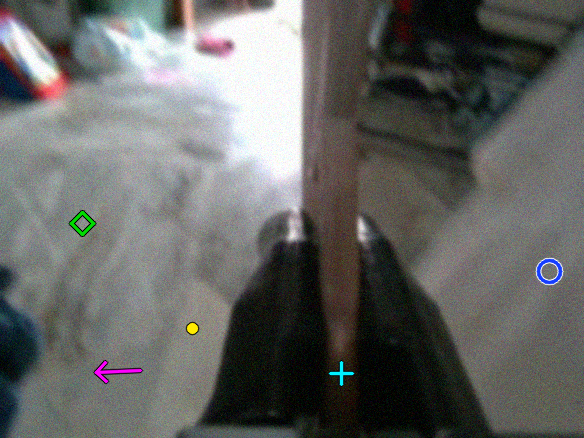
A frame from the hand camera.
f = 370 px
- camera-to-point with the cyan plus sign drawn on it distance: 2.4 inches.
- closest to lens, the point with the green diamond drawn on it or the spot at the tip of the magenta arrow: The spot at the tip of the magenta arrow.
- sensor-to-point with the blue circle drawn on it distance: 16.5 inches.
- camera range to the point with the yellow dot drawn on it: 32.9 inches.
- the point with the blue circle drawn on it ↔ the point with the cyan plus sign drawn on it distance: 18.1 inches.
